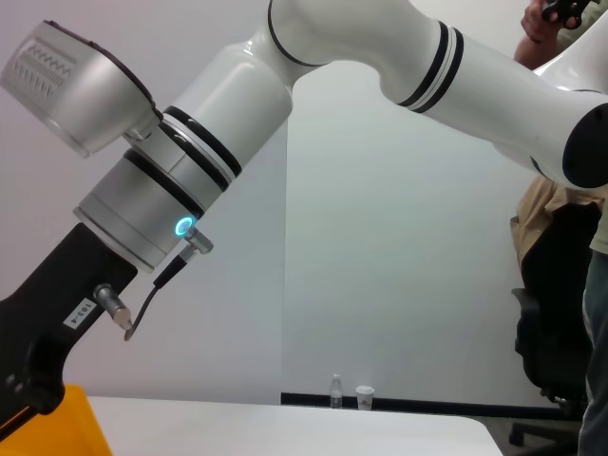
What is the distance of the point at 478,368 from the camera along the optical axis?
107.30 inches

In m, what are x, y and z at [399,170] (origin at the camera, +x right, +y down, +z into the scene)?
(0.457, -0.269, 2.601)

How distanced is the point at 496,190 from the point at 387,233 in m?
0.52

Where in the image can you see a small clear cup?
[365,397]

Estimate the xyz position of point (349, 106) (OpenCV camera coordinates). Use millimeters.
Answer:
(228, -548, 2569)

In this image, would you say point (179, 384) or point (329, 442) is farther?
point (179, 384)

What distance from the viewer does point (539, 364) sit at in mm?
2319

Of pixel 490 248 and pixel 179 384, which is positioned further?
pixel 490 248

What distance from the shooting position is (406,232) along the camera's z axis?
8.648 ft

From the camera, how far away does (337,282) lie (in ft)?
8.81

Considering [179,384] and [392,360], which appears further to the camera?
[392,360]

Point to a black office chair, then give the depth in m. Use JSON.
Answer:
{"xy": [551, 379], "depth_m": 2.263}

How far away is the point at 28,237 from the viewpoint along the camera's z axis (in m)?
0.80

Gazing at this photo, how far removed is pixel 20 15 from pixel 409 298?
2188mm

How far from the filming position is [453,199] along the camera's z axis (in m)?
2.61

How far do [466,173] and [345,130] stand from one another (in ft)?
1.89

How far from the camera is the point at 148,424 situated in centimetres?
70.2

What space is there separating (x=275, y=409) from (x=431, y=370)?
83.92 inches

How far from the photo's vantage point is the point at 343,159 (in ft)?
8.54
